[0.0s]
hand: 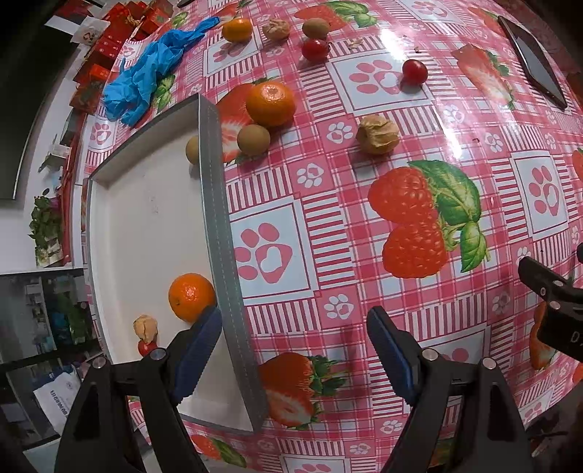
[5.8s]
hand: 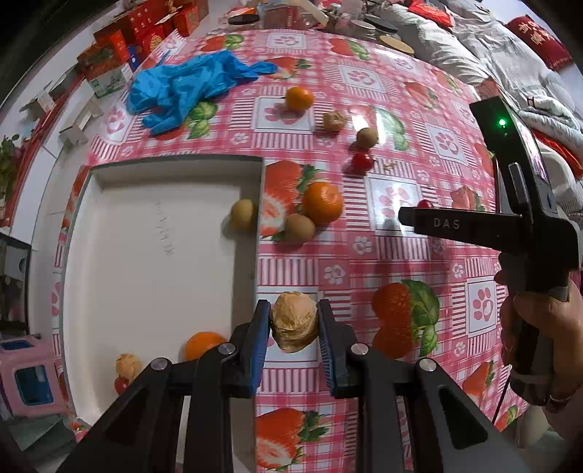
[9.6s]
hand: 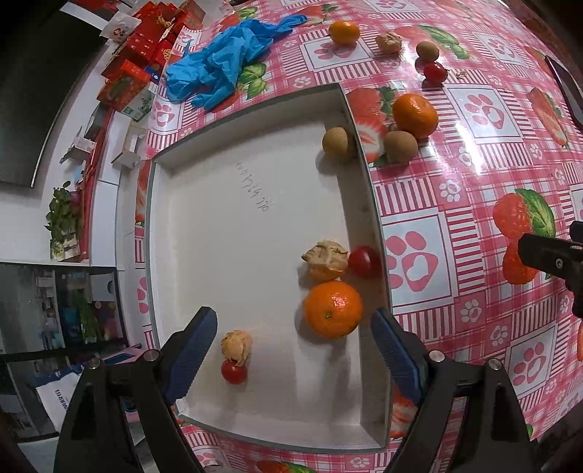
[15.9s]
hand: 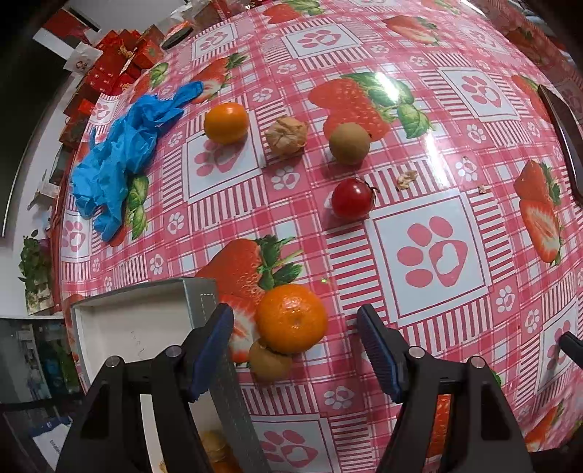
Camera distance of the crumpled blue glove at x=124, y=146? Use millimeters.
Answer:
Close to 166mm.
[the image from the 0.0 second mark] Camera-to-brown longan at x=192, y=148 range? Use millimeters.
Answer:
I'd estimate 157mm.
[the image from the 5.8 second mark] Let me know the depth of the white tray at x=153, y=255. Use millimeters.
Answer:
About 187mm from the camera.
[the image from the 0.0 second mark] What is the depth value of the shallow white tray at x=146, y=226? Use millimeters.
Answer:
Somewhere near 202mm.
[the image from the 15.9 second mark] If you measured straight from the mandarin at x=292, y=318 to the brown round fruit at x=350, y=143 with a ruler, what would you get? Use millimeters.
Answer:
Roughly 102mm.
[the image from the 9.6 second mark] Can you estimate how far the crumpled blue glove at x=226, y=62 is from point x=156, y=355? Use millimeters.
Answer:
That's roughly 292mm.
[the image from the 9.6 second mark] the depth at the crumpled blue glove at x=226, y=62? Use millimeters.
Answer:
Somewhere near 190mm.
